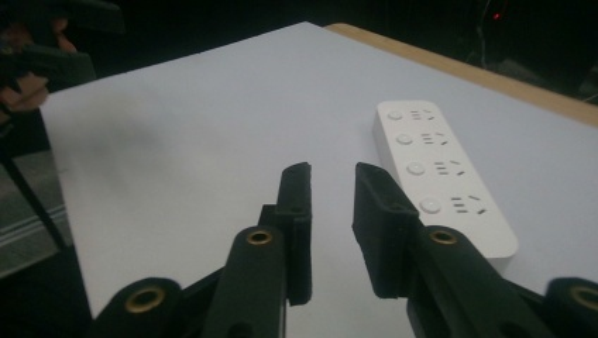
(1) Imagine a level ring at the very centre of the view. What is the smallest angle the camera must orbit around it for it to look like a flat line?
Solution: 42°.
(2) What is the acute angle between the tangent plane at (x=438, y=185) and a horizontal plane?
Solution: 2°.
